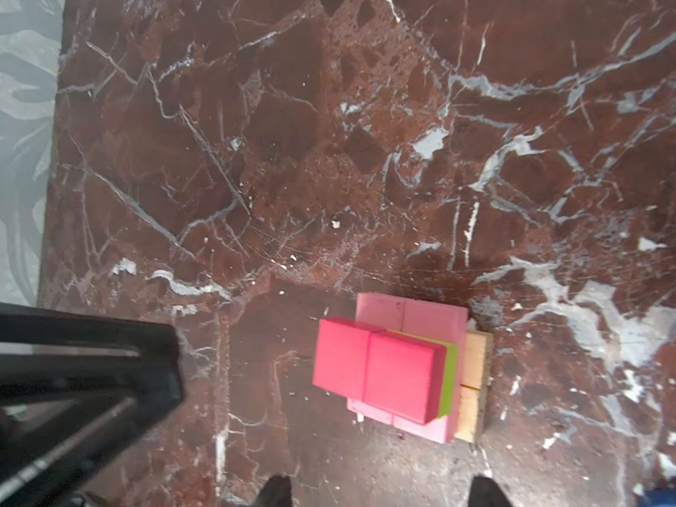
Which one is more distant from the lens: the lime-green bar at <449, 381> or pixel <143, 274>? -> The farther one is pixel <143, 274>.
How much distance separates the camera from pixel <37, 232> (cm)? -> Approximately 63.4 centimetres.
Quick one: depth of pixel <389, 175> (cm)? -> I'd estimate 24.6 centimetres.
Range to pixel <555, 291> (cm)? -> Approximately 18.4 centimetres.
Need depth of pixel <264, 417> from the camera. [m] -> Maybe 0.298 metres.
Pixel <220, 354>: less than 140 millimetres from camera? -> nope
